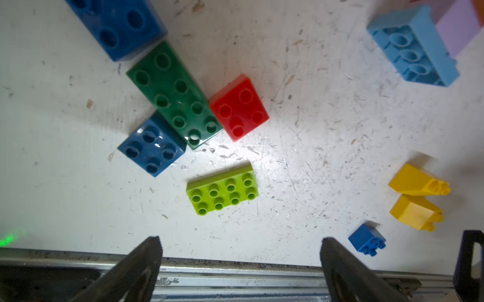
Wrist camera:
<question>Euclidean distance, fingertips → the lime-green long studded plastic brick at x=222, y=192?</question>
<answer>About 6.5 cm straight-line.</answer>
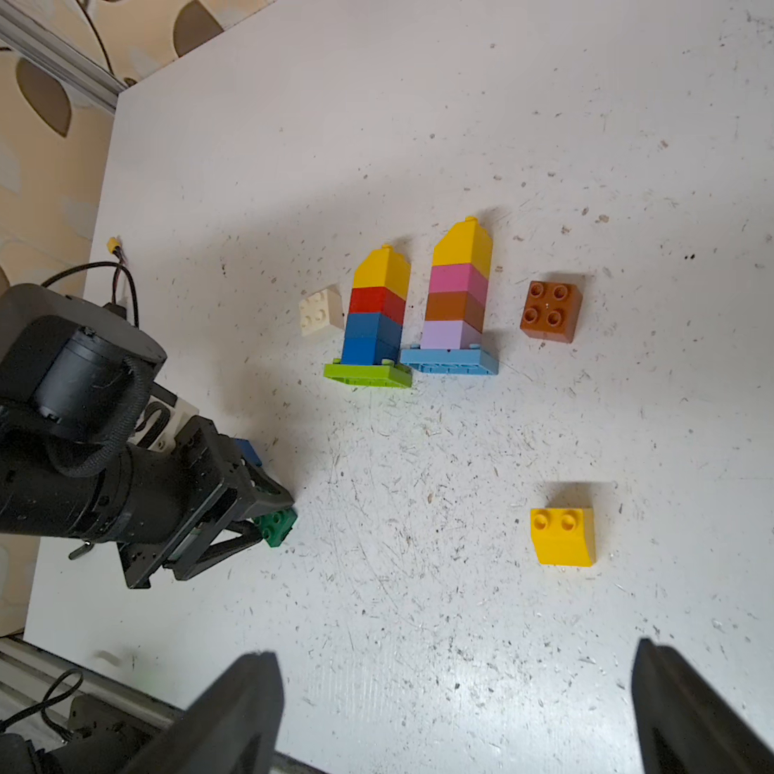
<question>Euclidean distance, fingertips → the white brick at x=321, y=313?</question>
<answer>About 34.9 cm straight-line.</answer>
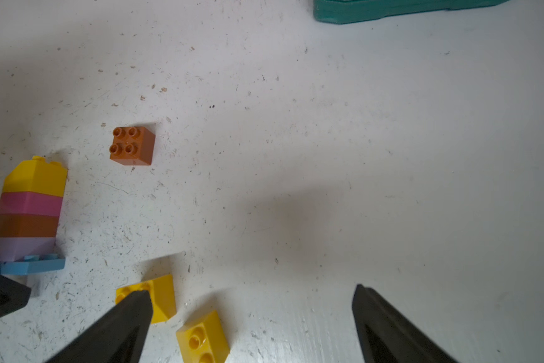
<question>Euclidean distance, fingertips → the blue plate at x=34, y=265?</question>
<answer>About 21.7 cm straight-line.</answer>
